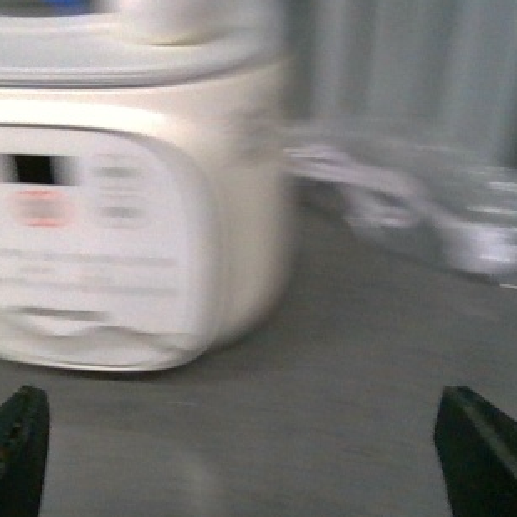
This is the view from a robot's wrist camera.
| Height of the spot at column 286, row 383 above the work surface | 0.0 centimeters. |
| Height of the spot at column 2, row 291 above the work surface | 7.3 centimeters. |
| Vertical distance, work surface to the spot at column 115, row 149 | 14.5 centimeters. |
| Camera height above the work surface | 25.2 centimeters. |
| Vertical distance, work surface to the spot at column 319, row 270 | 0.0 centimeters. |
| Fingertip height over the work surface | 17.8 centimeters. |
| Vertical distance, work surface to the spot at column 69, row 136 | 15.1 centimeters. |
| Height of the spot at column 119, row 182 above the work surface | 13.1 centimeters. |
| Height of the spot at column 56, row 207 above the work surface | 11.8 centimeters. |
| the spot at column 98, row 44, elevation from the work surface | 17.5 centimeters. |
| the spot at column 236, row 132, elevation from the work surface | 14.0 centimeters. |
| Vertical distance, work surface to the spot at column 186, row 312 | 6.5 centimeters. |
